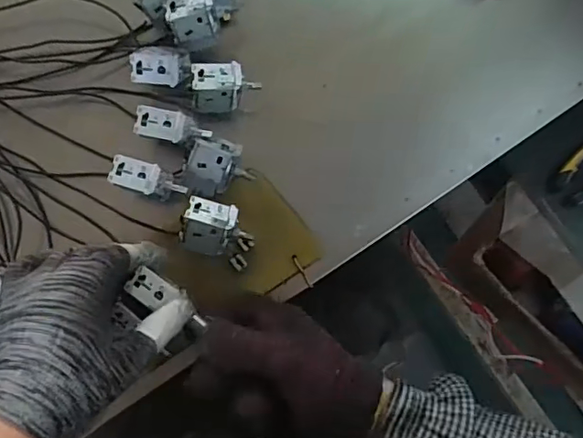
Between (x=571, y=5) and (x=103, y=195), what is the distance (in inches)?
19.60

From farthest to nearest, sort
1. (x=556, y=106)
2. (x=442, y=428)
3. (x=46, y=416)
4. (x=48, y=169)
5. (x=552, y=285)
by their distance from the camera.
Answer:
(x=552, y=285) → (x=556, y=106) → (x=48, y=169) → (x=442, y=428) → (x=46, y=416)

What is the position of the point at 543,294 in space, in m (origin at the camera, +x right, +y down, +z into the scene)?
(0.314, 0.094, 0.673)

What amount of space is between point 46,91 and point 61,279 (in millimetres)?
202

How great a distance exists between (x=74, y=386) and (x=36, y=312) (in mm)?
54

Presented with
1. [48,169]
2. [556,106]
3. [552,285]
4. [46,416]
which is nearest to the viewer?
[46,416]

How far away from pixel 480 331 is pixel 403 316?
65.0 centimetres

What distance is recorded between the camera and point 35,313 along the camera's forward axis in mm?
337

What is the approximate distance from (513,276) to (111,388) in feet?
1.749

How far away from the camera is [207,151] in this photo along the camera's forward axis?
0.430 m

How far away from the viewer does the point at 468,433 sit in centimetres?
35.4

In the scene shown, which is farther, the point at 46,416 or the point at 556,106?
the point at 556,106

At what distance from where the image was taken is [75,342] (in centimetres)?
32.7

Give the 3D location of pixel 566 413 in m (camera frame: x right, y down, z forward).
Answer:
(0.603, 0.428, 1.187)

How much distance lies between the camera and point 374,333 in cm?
55.1

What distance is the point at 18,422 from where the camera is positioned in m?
0.311

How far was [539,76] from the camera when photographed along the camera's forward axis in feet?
1.755

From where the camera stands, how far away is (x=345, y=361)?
376mm

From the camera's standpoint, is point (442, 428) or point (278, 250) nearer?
point (442, 428)

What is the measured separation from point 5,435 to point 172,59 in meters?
0.283

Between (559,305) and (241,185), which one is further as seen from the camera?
(559,305)

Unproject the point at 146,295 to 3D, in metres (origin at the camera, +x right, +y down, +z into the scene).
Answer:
(-0.105, 0.056, 0.389)

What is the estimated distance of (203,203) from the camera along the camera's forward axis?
1.384 feet
